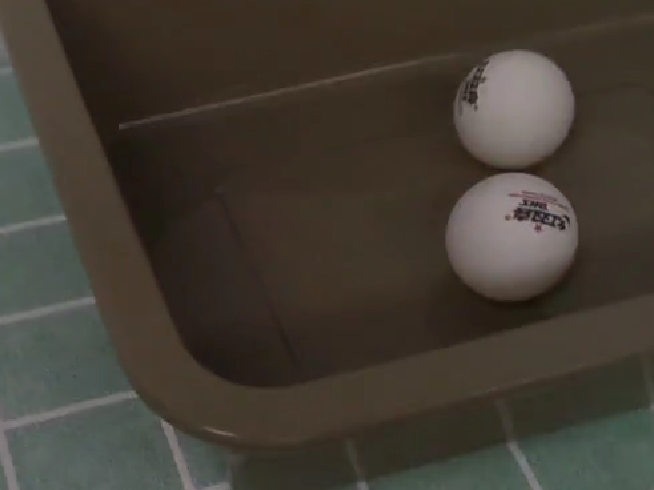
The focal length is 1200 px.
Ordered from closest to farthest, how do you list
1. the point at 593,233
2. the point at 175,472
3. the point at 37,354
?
the point at 175,472 < the point at 37,354 < the point at 593,233

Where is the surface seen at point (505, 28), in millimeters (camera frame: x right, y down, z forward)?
(70, -86, 499)

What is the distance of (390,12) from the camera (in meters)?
0.469

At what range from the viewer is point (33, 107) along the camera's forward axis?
12.27 inches

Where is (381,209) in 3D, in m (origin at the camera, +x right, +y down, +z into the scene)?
(0.019, -0.012, 0.431)

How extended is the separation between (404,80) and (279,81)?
2.02 inches

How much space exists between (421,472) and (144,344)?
123 millimetres

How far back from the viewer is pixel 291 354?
1.248 ft

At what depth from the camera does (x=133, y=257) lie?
11.11 inches

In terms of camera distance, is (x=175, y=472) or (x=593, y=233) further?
(x=593, y=233)

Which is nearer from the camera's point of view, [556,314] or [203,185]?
[556,314]

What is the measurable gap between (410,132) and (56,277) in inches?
5.76

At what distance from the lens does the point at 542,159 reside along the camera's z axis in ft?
1.471

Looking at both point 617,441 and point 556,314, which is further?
point 556,314

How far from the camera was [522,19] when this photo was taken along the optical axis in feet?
1.638

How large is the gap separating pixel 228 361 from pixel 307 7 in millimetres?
145

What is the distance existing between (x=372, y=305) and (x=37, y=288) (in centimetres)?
11.2

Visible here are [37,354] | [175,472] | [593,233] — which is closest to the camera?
[175,472]

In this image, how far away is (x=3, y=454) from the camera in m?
0.349

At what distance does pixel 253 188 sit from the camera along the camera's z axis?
43.4cm

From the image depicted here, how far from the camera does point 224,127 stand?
45.5 centimetres

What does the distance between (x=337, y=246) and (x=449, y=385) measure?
0.499 ft

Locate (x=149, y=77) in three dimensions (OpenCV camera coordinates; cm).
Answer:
(-6.4, -6.0, 43.9)
